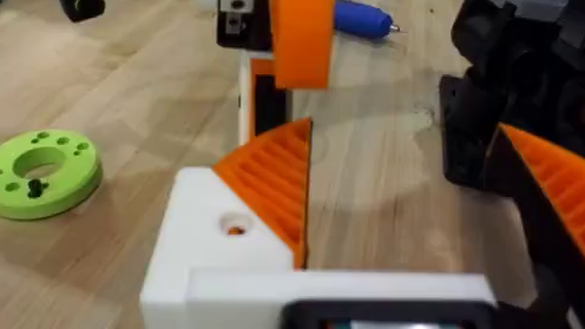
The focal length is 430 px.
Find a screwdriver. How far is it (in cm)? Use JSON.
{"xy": [363, 21], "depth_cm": 62.5}
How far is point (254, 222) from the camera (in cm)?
11.0
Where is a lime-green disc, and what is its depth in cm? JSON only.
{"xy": [24, 195], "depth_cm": 32.2}
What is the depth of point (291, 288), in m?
0.088
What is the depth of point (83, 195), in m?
0.344
